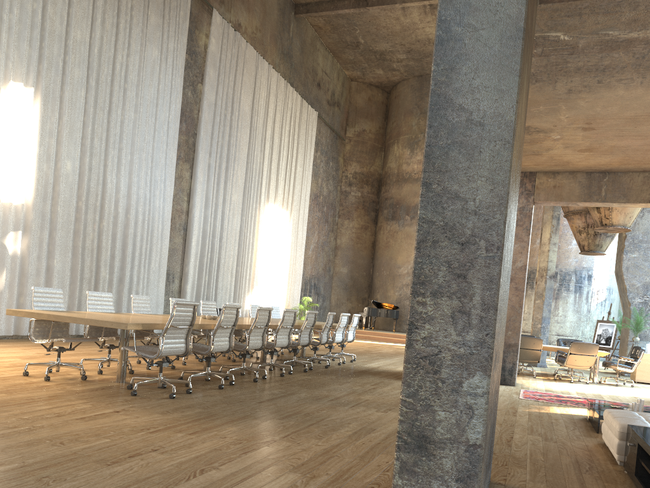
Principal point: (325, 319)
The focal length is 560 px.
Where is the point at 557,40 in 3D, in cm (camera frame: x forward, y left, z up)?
(536, -224, 268)

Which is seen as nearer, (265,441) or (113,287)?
(265,441)

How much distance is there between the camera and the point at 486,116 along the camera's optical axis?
281cm

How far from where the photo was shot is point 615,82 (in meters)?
6.14

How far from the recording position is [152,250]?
13258 millimetres

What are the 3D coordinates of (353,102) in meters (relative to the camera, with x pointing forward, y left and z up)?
(25.61, -1.30, 9.95)

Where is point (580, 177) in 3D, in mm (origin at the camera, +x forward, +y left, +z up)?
(9689, -4438, 2462)

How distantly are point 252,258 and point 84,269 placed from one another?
7.10 metres

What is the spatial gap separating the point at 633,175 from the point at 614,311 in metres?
15.0

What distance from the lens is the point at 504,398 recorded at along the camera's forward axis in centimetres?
830

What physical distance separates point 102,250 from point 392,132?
1729 centimetres

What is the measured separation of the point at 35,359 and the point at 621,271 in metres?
14.4

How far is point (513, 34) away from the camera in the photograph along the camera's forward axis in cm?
277

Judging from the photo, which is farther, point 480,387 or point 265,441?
point 265,441

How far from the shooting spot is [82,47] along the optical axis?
10.8 meters

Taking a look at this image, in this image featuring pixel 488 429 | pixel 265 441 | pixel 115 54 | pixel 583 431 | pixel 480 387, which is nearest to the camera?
pixel 480 387

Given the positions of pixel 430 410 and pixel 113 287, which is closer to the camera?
pixel 430 410

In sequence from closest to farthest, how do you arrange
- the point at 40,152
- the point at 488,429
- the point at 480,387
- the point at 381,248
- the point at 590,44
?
the point at 480,387 → the point at 488,429 → the point at 590,44 → the point at 40,152 → the point at 381,248

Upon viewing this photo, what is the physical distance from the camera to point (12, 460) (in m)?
3.34

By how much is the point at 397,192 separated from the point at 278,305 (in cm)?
850

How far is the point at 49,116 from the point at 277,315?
19.2ft

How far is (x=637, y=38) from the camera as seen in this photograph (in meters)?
5.20

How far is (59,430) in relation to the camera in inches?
163
